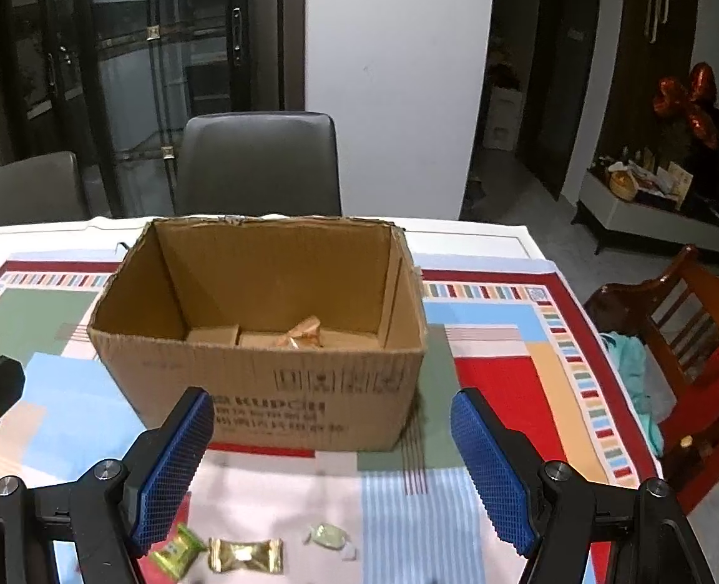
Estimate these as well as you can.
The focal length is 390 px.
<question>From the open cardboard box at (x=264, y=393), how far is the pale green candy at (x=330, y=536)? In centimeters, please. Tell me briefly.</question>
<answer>Best guess: 12.9 cm.</answer>
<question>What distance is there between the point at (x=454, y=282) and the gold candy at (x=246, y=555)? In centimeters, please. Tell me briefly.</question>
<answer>About 42.0 cm, straight-line.</answer>
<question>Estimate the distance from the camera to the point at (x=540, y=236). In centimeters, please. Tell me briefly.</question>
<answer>Its depth is about 209.4 cm.</answer>
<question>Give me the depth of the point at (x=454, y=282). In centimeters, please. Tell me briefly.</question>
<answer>The depth is 52.6 cm.</answer>
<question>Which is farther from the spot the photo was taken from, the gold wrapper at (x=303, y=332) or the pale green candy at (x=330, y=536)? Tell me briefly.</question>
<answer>The gold wrapper is further away.</answer>
